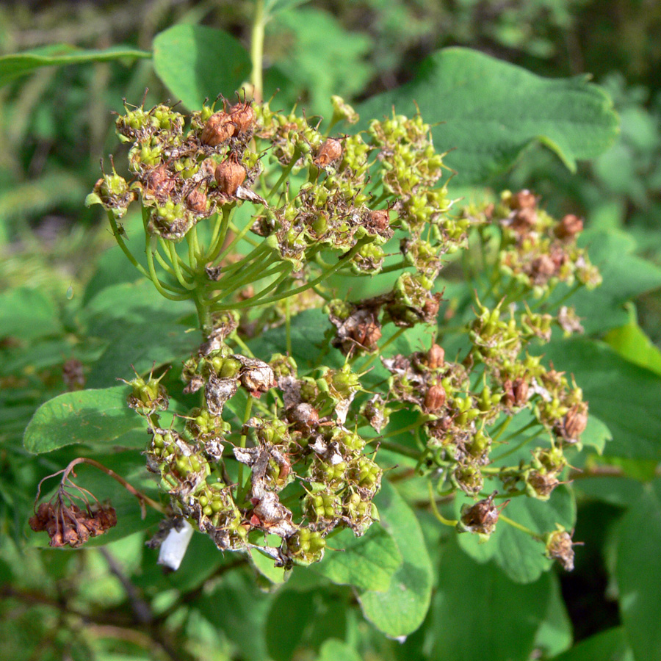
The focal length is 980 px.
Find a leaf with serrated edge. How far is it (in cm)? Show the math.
Pixel: (408, 576)
Edges: (395, 489), (399, 637)
Size in the image = √((399 − 395)² + (637 − 489)²) = 148 px
True size ≈ 1.9 cm
Distance = focal length × true size / size in the image = 980 × 1.9 / 148 = 12.6 cm
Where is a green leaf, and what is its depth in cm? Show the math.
Pixel: (500, 112)
Edges: (363, 103), (617, 127)
Size in the image = √((617 − 363)² + (127 − 103)²) = 255 px
True size ≈ 4.0 cm
Distance = focal length × true size / size in the image = 980 × 4.0 / 255 = 15.4 cm
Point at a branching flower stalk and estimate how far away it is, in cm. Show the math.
Pixel: (369, 369)
Edges: (118, 135), (568, 536)
Size in the image = √((568 − 118)² + (536 − 135)²) = 603 px
True size ≈ 7.3 cm
Distance = focal length × true size / size in the image = 980 × 7.3 / 603 = 11.9 cm
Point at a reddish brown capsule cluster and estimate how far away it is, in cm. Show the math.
Pixel: (72, 521)
Edges: (29, 521), (116, 521)
Size in the image = 116 − 29 = 87 px
True size ≈ 1.0 cm
Distance = focal length × true size / size in the image = 980 × 1.0 / 87 = 11.3 cm
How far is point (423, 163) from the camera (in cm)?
12.3
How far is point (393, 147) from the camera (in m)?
0.125
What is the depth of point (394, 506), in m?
0.130
